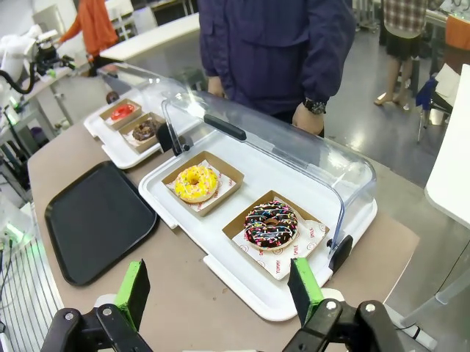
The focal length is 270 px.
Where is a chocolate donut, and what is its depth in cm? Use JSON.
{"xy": [272, 224], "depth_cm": 44.3}
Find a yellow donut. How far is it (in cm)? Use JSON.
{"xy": [196, 183], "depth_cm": 57.7}
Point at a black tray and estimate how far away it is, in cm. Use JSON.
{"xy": [98, 218], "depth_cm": 57.9}
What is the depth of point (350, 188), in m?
0.318
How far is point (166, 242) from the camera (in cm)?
50.6
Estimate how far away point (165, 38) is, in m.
1.484
